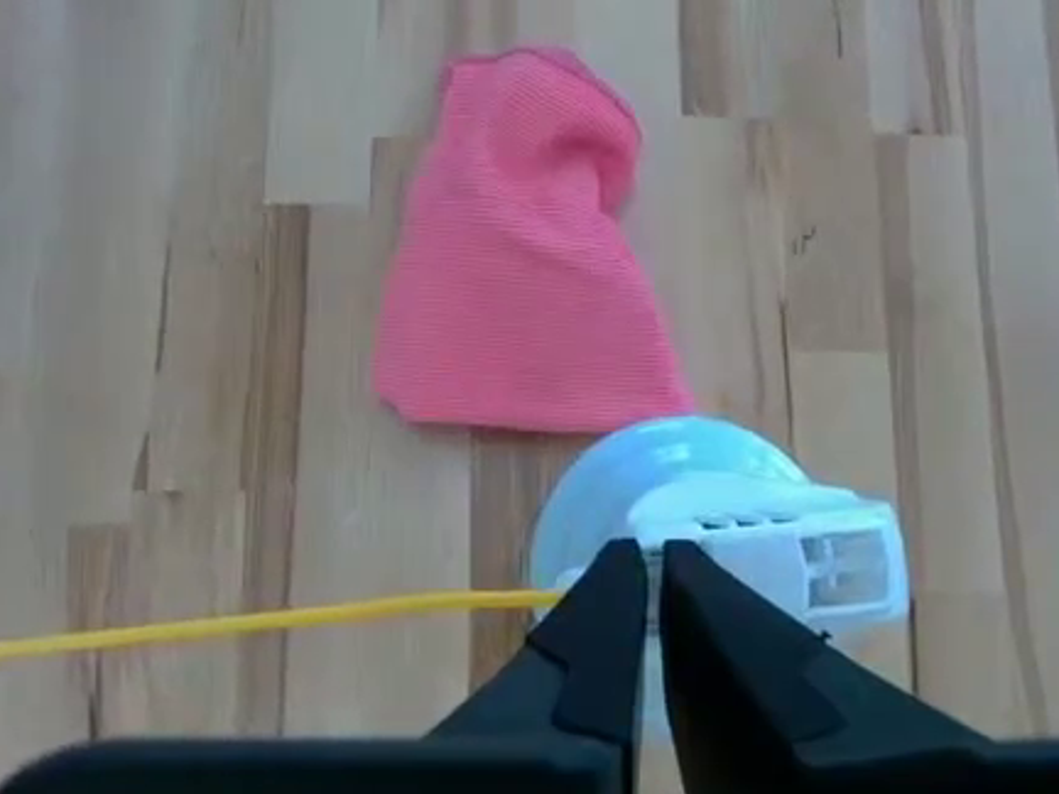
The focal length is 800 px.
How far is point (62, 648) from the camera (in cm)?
29.4
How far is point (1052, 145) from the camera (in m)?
0.35
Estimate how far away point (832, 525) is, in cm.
12.2
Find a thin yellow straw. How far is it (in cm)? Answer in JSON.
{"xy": [410, 604], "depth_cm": 30.2}
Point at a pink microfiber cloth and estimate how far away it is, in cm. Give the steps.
Position in the image: (523, 339)
Endpoints: (531, 50), (531, 430)
Span in the image = 430 - 50 = 380 px
Physical span: about 14.3 cm
Depth = focal length * physical span / span in the image = 800 * 14.3 / 380 = 30.1 cm
